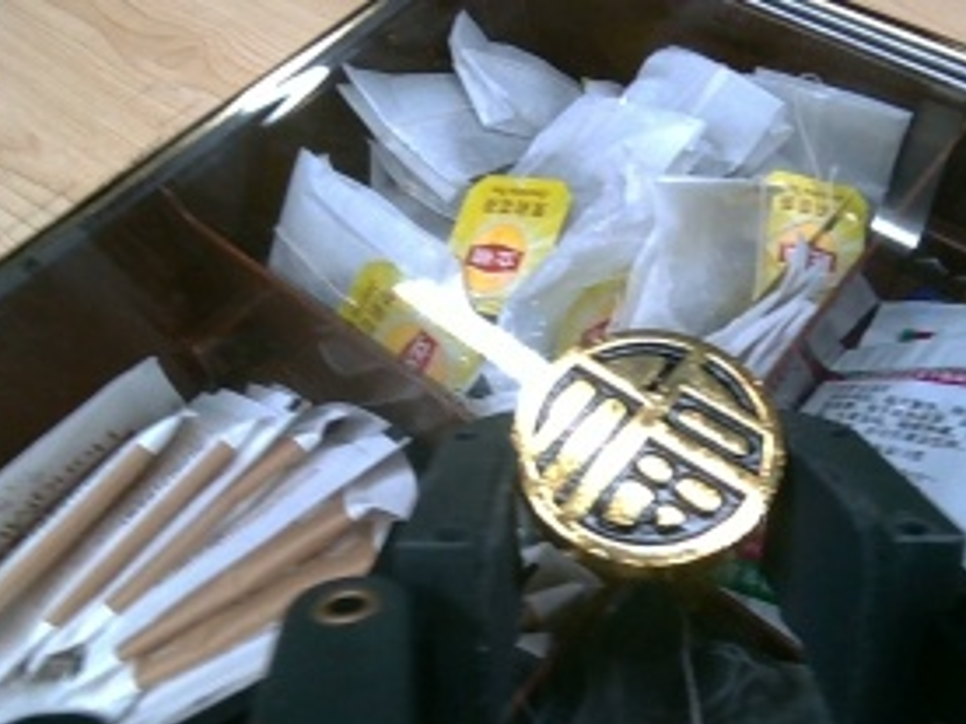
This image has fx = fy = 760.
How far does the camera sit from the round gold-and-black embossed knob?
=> 3.6 in.
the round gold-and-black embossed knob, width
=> 1.2 in.
